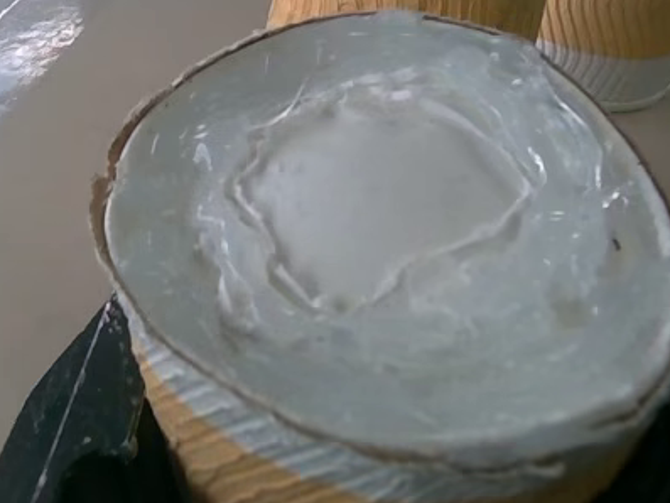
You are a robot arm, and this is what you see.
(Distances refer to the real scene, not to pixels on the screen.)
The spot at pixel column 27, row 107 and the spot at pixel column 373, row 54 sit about 164 mm from each other.
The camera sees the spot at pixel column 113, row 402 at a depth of 66 mm.
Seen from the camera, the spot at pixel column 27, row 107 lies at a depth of 202 mm.
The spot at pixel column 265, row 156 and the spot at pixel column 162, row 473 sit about 33 mm from each other.
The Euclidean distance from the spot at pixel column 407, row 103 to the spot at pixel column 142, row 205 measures 30 mm.
